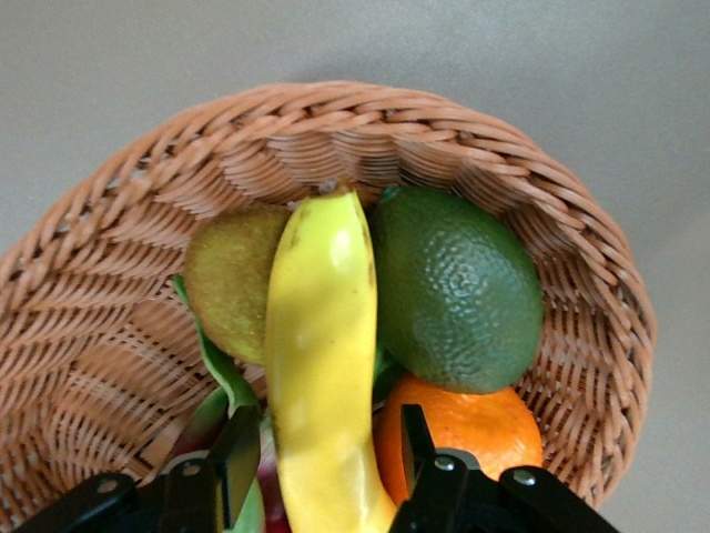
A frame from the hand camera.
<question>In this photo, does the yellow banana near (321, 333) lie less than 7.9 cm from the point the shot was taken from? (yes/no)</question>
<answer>no</answer>
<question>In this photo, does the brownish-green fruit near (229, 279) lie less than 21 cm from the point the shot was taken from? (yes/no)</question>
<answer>yes</answer>
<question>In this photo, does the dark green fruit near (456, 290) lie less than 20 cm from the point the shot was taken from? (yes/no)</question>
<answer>yes</answer>
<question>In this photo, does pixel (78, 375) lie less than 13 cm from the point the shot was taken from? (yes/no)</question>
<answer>no</answer>
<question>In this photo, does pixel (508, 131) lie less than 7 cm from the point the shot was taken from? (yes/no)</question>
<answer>no</answer>
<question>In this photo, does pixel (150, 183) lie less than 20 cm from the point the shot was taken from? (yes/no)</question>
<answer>yes</answer>
